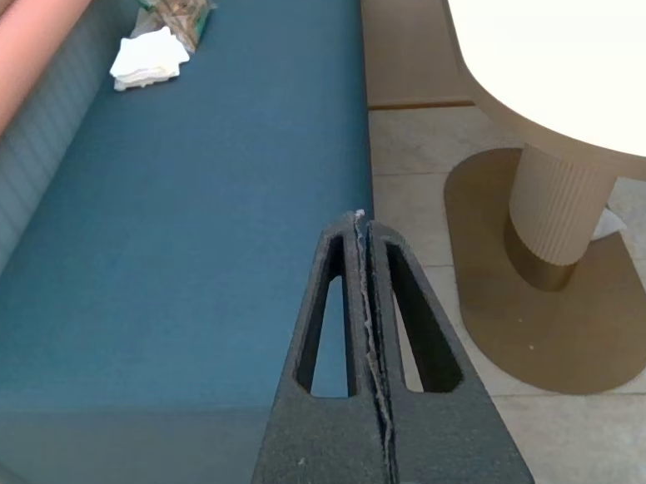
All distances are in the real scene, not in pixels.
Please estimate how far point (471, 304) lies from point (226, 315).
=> 71.2 cm.
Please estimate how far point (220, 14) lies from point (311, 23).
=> 22.0 cm.
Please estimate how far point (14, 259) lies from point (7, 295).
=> 6.6 cm.
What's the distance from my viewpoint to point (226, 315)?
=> 62.4 cm.
